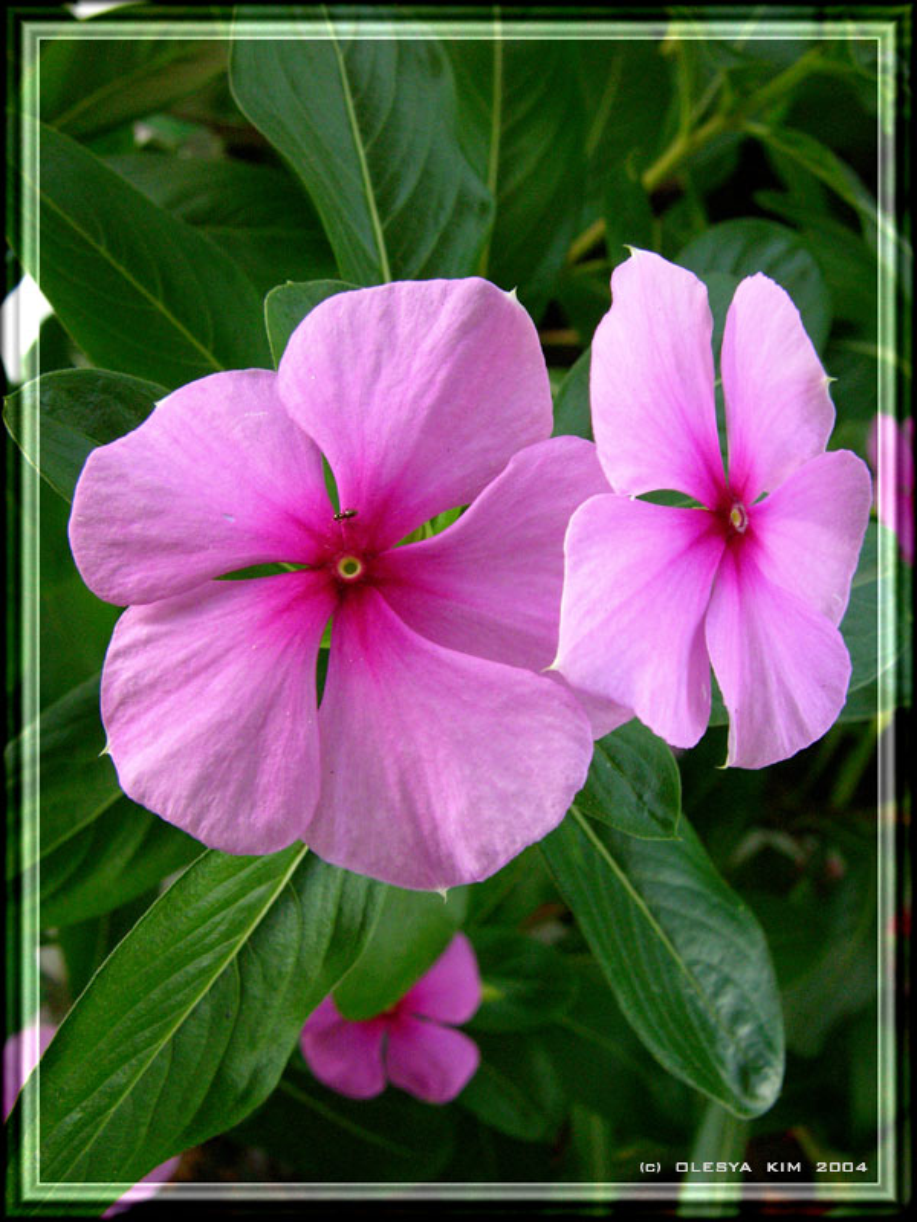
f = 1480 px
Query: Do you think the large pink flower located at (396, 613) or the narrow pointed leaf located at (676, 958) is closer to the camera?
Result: The large pink flower
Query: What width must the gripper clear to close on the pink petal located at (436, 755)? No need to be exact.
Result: 19 millimeters
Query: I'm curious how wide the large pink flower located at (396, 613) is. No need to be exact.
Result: 39 millimeters
